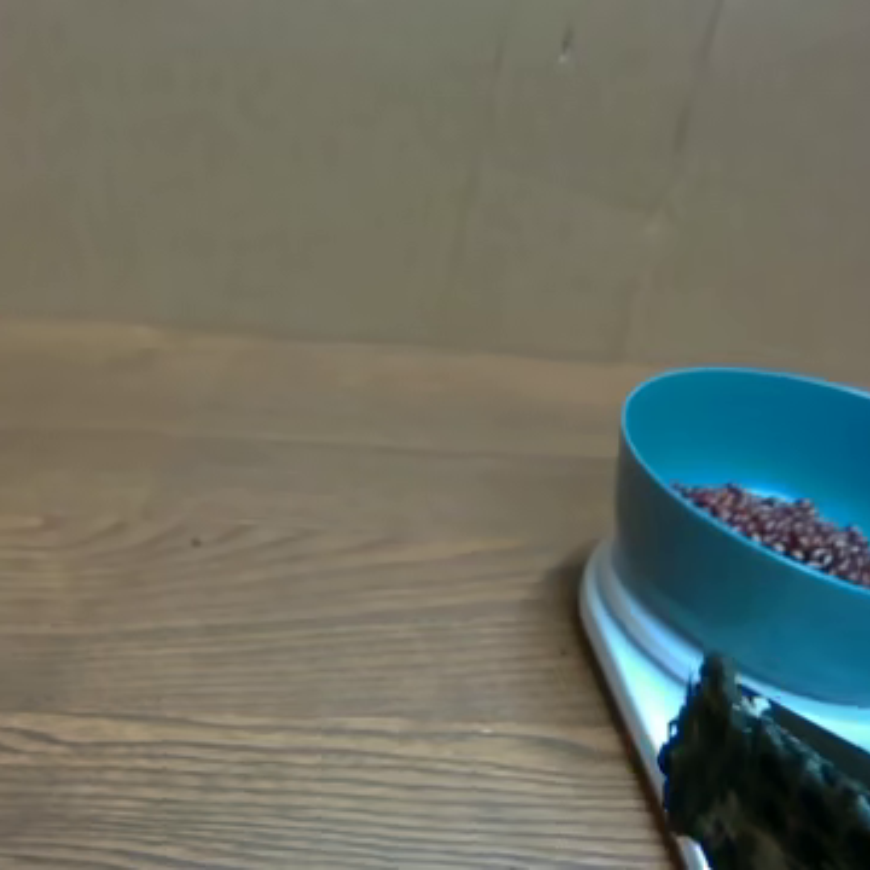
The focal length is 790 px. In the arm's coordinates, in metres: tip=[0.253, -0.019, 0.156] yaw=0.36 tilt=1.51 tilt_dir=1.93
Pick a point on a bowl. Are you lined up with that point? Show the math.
Bowl: at (791, 436)
Where the gripper would land, going straight down: below the picture
Gap right in the picture ≈ 0.236 m
Gap up in the picture ≈ 0.261 m
Picture right, in the arm's axes = (cos(yaw), sin(yaw)) = (cos(0.36), sin(0.36)) = (0.936, 0.352)
Picture up, in the arm's axes = (-sin(yaw), cos(yaw)) = (-0.352, 0.936)
Move = gap right * picture right + gap up * picture up = 0.236 * (0.936, 0.352) + 0.261 * (-0.352, 0.936) = (0.129, 0.327) m
Target = tip + move = (0.253, -0.019) + (0.129, 0.327) = (0.382, 0.308) m
Distance to move = sqrt(0.129^2 + 0.327^2) = 0.352 m
Lined up (within 0.02 m)? 0.352 >= 0.02, so no
